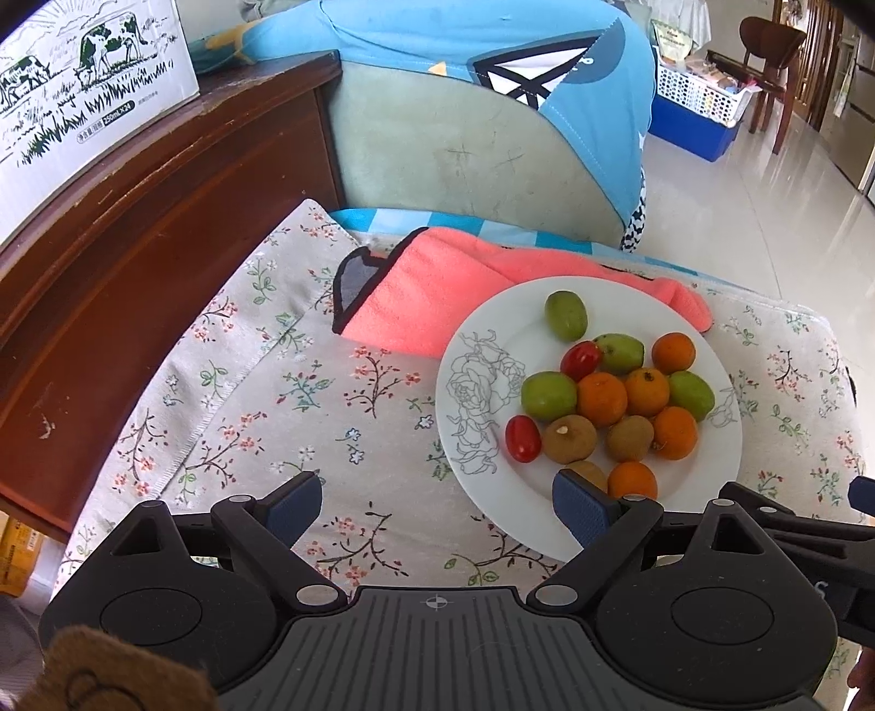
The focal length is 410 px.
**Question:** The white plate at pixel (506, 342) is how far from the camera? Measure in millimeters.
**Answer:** About 267 mm

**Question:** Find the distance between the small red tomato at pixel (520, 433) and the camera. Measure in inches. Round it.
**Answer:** About 9 in

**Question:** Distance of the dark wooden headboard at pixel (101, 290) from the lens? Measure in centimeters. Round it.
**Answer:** About 20 cm

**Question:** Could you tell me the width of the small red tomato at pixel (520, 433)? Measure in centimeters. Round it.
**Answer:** About 2 cm

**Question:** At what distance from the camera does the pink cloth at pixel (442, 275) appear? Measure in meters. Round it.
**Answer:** About 0.29 m

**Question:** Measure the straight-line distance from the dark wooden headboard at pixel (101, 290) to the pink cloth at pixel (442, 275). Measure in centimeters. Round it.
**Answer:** About 25 cm

